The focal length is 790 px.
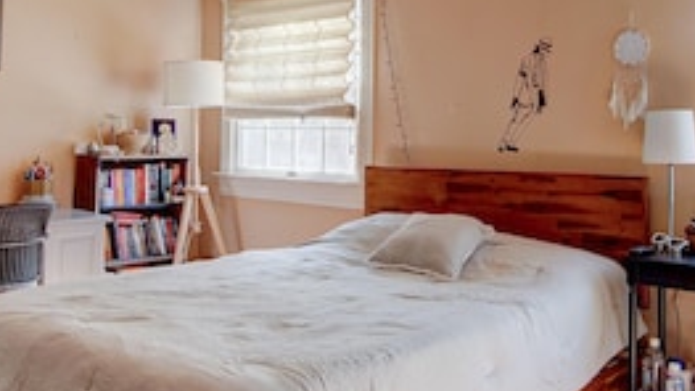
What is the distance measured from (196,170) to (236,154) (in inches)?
15.2

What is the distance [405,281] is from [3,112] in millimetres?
2807

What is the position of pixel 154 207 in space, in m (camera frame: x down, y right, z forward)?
(0.06, -1.23, 5.18)

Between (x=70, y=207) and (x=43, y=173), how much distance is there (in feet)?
1.11

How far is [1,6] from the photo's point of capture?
460cm

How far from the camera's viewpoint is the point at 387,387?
2196mm

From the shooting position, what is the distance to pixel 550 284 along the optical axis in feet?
10.0

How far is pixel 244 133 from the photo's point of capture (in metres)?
5.43

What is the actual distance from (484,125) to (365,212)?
91cm

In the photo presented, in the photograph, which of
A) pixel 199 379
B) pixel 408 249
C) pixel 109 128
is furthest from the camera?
pixel 109 128

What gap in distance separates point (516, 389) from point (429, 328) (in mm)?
414

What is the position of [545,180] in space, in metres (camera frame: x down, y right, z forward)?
(-0.08, 0.93, 3.67)

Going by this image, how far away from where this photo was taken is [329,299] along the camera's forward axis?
2.85m

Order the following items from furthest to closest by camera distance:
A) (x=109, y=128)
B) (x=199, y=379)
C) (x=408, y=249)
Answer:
(x=109, y=128), (x=408, y=249), (x=199, y=379)

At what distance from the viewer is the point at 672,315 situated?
135 inches

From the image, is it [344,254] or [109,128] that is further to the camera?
[109,128]

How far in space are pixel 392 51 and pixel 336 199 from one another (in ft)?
3.12

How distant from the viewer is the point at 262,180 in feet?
17.0

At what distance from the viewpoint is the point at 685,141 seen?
306 cm

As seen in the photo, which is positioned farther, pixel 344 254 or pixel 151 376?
pixel 344 254

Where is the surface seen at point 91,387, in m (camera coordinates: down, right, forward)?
(0.49, -0.67, 2.18)

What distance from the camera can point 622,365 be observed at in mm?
3411
